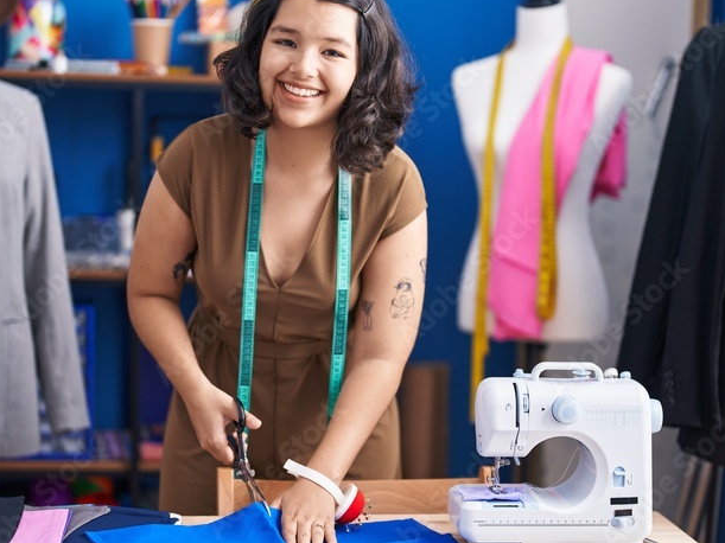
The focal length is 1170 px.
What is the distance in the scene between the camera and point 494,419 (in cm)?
181

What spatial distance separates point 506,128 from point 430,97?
0.70 meters

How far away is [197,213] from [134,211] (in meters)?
1.45

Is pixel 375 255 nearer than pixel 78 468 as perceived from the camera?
Yes

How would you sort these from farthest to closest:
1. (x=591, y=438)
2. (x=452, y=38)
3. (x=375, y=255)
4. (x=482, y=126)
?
(x=452, y=38)
(x=482, y=126)
(x=375, y=255)
(x=591, y=438)

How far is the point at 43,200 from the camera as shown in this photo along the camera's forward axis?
3.12 metres

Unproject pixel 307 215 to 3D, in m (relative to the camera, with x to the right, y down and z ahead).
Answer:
(-0.10, -0.10, 2.19)

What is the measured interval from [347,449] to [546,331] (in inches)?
56.5

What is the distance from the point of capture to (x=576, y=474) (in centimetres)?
191

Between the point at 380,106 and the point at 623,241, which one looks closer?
the point at 380,106

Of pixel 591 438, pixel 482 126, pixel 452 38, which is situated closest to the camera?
pixel 591 438

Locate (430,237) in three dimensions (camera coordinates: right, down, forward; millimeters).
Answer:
(231, -115, 4025)

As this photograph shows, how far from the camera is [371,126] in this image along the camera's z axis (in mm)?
2060

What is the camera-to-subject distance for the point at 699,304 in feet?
9.02

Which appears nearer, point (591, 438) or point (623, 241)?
point (591, 438)

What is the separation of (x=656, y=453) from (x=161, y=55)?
2012mm

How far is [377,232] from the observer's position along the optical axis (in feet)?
7.13

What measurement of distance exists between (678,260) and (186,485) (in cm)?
129

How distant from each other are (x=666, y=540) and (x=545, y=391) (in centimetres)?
37

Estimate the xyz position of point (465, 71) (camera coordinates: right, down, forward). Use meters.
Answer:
(0.30, -0.58, 3.46)

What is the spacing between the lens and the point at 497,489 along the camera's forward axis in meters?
1.90

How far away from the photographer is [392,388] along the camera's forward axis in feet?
6.93

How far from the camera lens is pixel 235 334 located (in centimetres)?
231
